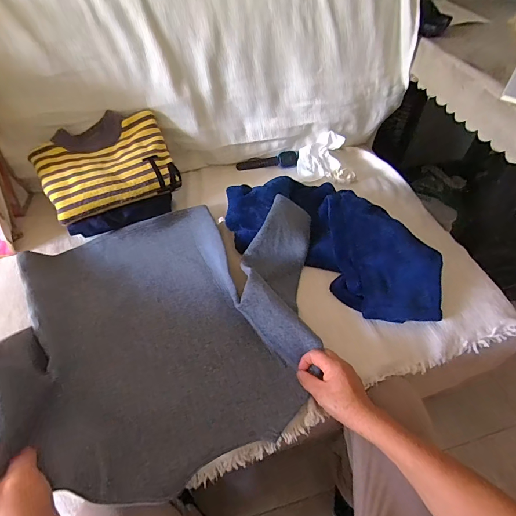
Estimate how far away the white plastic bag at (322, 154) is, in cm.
86.2
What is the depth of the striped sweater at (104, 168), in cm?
68.8
